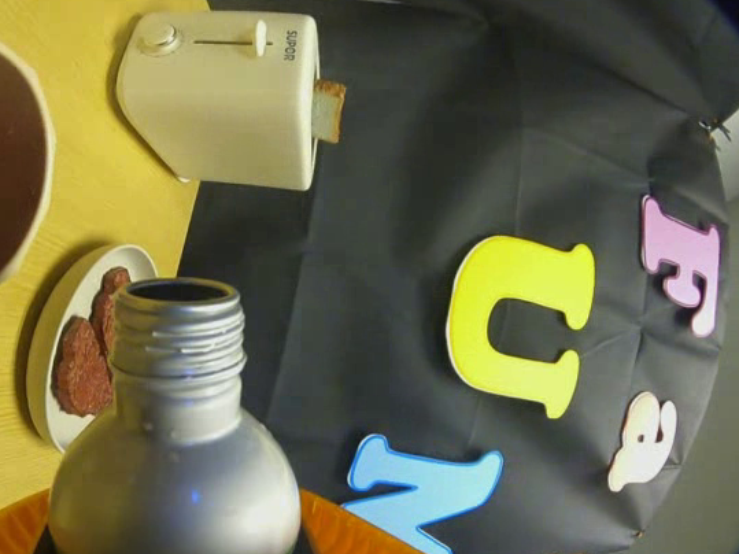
How far is the cream toaster from where the picture was taken?
Answer:
34.2cm.
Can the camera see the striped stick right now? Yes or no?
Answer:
No.
The bottle at column 174, row 490 — depth?
Answer:
7.5cm.
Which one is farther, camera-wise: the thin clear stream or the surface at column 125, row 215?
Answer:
No thin clear stream in view, so I can't say.
Where in the image do you see the small white plate, and how far from the camera (in centimetres)?
Answer:
column 44, row 384, 25.0cm
